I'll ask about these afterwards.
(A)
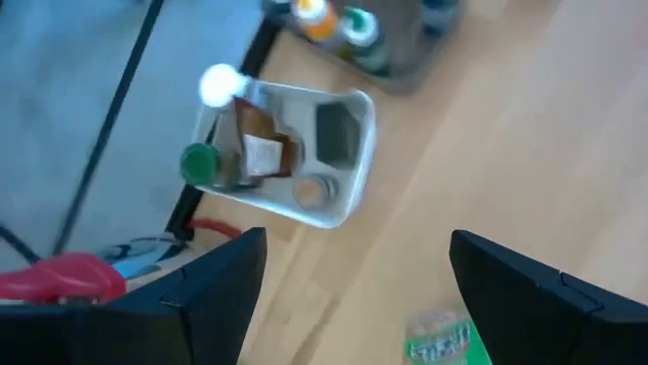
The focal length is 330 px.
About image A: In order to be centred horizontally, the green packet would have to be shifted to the left.
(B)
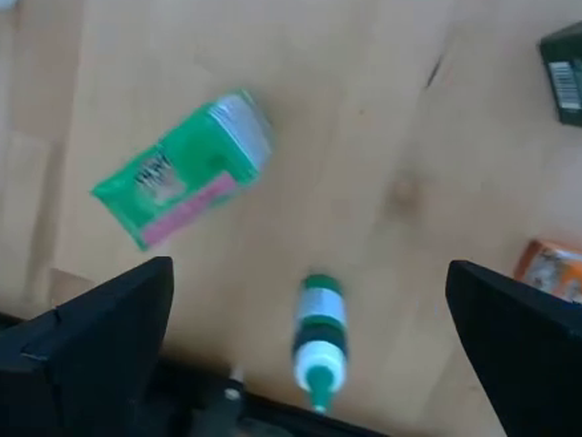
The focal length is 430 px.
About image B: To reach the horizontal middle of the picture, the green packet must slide right.
